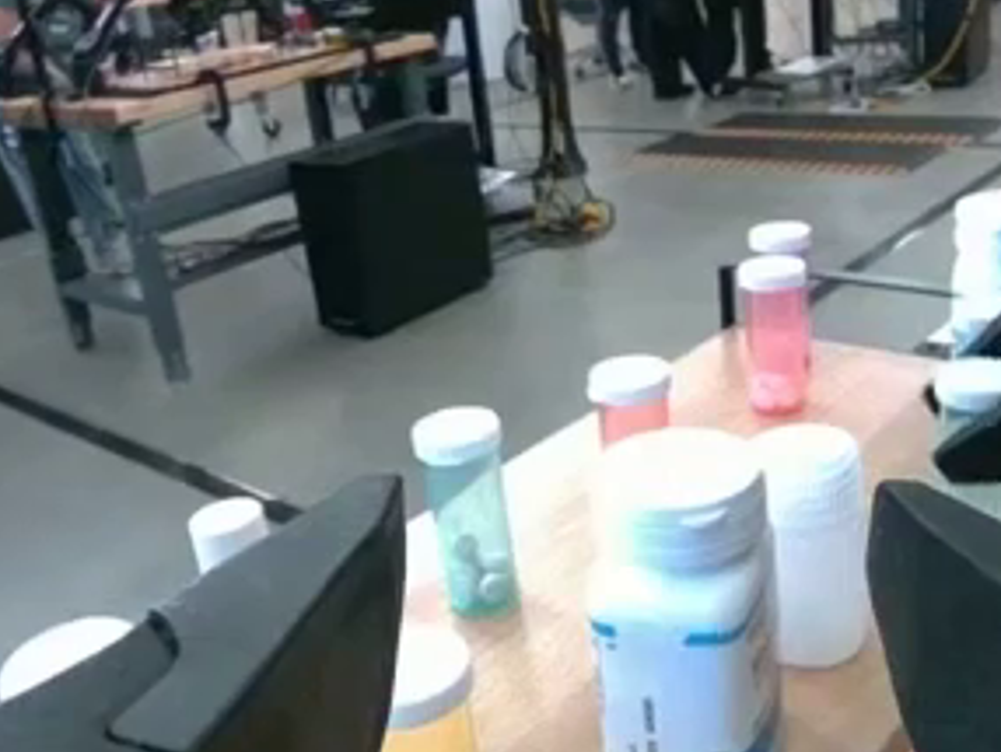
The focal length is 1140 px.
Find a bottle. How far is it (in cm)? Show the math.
Location: (460, 435)
Edge pixels: (454, 411), (477, 616)
Size in pixels = sqrt((477 - 454)**2 + (616 - 411)**2) = 206 px
True size ~ 6.7 cm
Distance = focal length * true size / size in pixels = 1140 * 6.7 / 206 = 37.1 cm
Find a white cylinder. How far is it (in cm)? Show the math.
Location: (810, 452)
Edge pixels: (804, 424), (832, 663)
Size in pixels = sqrt((832 - 804)**2 + (663 - 424)**2) = 241 px
True size ~ 6.6 cm
Distance = focal length * true size / size in pixels = 1140 * 6.6 / 241 = 31.2 cm
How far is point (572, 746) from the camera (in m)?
0.294
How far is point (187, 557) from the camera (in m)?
2.339
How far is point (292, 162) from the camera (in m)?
3.377
